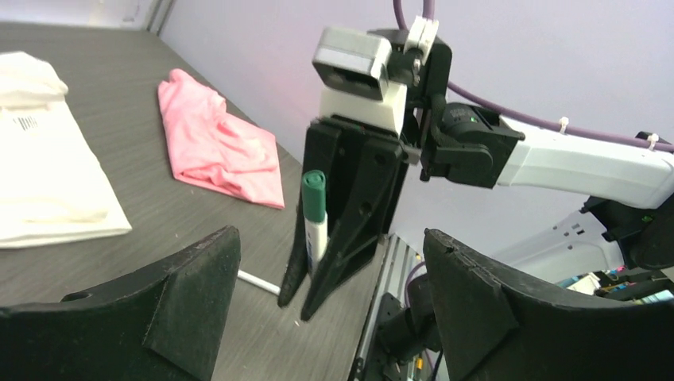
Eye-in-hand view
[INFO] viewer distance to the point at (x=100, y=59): 22.5 inches.
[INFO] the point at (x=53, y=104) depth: 16.9 inches.
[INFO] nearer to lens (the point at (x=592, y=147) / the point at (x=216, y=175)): The point at (x=592, y=147).
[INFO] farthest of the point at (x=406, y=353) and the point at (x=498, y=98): The point at (x=498, y=98).
